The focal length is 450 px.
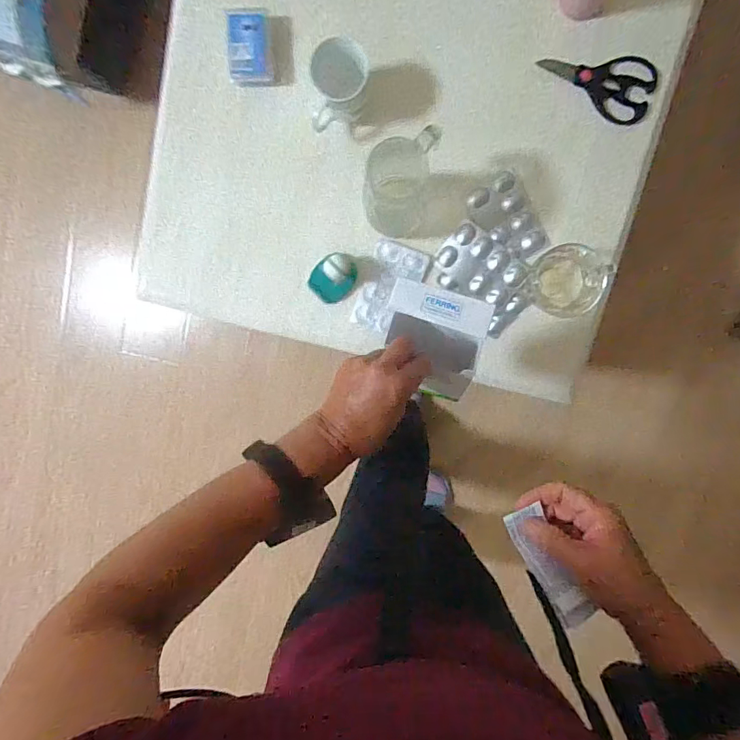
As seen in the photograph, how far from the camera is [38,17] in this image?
0.85m

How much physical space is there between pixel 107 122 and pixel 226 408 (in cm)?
77.9

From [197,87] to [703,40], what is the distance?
56.30 inches

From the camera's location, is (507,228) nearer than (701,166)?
Yes

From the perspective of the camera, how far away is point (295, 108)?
0.71m

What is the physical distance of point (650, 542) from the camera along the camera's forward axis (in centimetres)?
132.2

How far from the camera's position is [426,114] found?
2.304 ft

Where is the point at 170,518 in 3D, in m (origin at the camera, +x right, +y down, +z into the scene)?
(-0.155, 0.115, 0.347)

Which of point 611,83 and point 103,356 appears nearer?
point 611,83

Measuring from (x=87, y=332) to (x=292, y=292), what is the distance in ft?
2.84

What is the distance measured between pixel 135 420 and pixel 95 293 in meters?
0.39

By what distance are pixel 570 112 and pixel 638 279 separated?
3.190 feet

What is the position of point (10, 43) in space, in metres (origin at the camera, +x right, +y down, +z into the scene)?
(-0.659, -0.598, 0.844)

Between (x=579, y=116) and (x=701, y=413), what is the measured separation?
41.30 inches

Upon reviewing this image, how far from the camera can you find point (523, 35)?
0.70 meters

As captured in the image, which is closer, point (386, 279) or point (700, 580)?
point (386, 279)

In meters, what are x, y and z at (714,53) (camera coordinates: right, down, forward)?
(0.963, -0.883, 1.247)

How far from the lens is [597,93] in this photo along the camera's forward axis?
2.272 feet

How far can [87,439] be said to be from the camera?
53.49 inches

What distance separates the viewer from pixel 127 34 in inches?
42.27

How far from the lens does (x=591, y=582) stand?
1.201 feet
